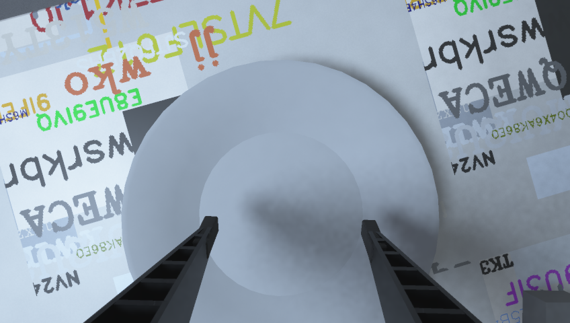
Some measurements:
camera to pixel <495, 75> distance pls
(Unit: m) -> Roughly 0.213 m from the viewpoint.
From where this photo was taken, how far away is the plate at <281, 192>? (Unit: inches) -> 8.1 in.
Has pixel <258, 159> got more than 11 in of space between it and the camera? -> No
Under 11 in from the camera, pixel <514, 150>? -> Yes
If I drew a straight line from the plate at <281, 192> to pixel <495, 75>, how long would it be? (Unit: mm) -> 146 mm
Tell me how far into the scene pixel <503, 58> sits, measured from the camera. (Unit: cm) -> Approximately 21.4 cm.
